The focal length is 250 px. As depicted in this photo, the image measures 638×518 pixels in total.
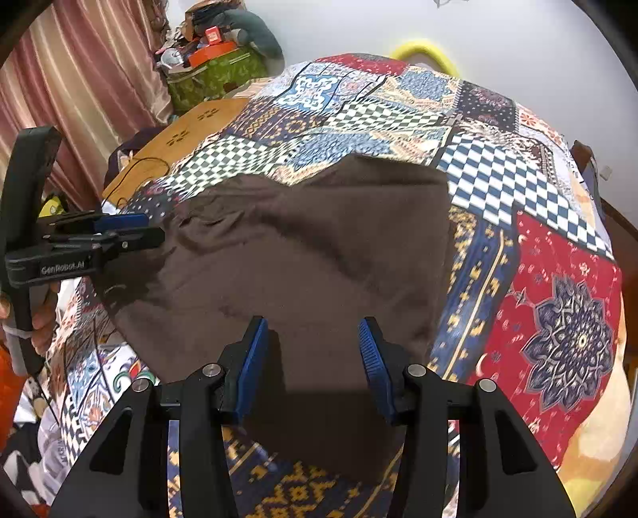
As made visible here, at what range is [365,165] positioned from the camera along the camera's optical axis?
0.436ft

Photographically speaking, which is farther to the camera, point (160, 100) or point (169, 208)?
point (160, 100)

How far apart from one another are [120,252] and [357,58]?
0.698 m

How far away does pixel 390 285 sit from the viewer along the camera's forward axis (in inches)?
5.16

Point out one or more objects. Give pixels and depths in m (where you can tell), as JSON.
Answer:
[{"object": "dark brown garment", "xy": [311, 247], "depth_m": 0.150}, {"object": "green box", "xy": [215, 75], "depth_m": 1.004}, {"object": "patchwork cloth", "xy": [550, 302]}, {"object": "yellow ring", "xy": [423, 48]}]

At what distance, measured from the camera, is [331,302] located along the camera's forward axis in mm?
137

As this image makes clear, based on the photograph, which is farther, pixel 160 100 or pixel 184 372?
pixel 160 100

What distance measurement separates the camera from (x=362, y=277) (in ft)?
0.451

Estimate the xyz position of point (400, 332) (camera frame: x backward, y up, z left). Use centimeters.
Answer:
(-12.1, -3.6, -4.8)

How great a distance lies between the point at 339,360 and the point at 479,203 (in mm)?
173

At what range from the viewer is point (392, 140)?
26.0 cm

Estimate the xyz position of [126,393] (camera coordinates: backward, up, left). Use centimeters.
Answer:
(-5.7, -4.3, 6.2)

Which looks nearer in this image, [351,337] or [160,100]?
[351,337]

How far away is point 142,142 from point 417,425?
117.2 cm

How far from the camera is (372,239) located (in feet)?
0.439

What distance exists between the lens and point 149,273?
0.175 metres

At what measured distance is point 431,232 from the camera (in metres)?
0.124

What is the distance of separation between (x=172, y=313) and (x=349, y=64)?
0.663m
